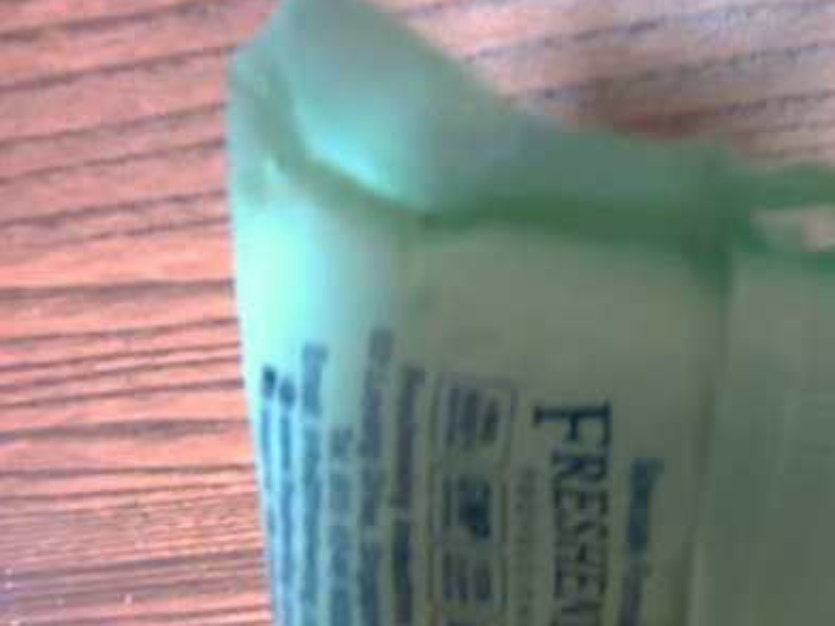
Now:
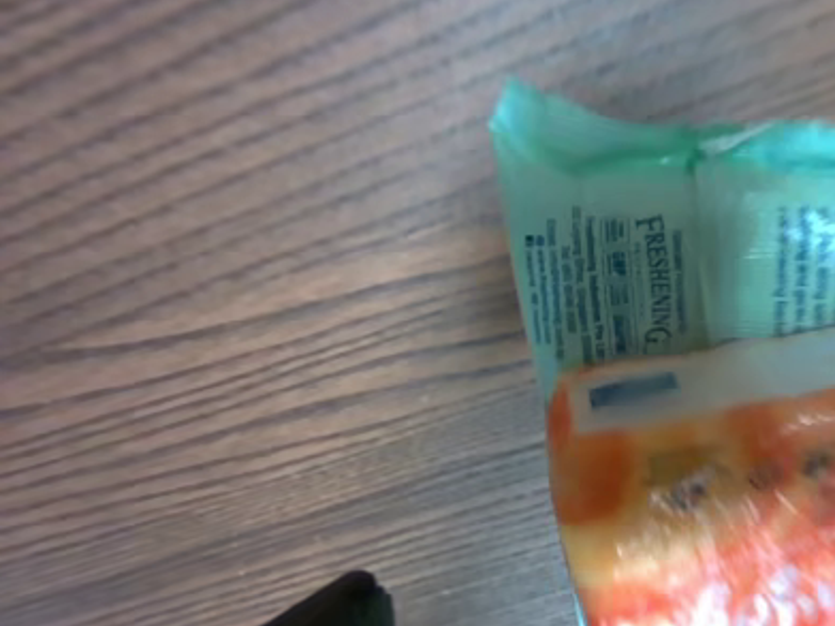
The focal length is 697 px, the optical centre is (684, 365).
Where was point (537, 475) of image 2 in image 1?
hidden
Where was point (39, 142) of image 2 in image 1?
out of view
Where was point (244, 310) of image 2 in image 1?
[53, 274]
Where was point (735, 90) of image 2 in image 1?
[829, 97]
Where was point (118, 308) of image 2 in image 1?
out of view
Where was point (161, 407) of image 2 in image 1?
out of view
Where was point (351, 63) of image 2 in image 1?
out of view
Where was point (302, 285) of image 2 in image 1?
[143, 255]
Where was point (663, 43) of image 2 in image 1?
[736, 4]
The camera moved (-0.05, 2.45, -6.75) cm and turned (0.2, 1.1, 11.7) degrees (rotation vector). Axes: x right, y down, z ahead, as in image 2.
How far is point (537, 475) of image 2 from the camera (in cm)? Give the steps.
Same point in image 1: hidden, so can't triangulate
Estimated depth ≈ 23.1 cm
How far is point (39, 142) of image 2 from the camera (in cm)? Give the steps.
Same point in image 1: out of view, so can't triangulate
Estimated depth ≈ 18.2 cm
